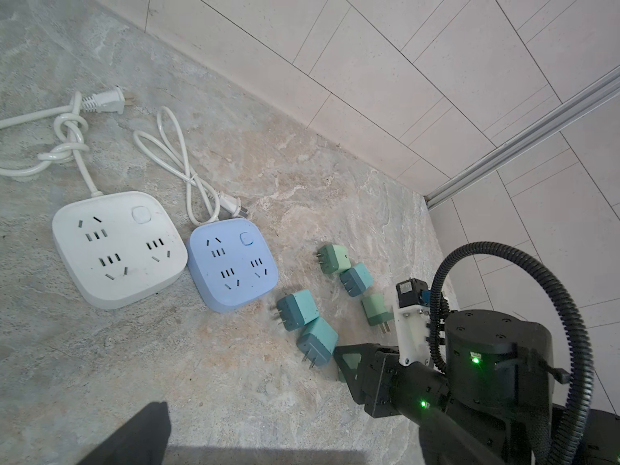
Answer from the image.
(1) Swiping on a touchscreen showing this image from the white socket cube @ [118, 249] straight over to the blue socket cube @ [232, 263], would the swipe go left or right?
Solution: right
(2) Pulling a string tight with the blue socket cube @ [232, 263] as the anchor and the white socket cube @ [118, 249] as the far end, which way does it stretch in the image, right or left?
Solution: left
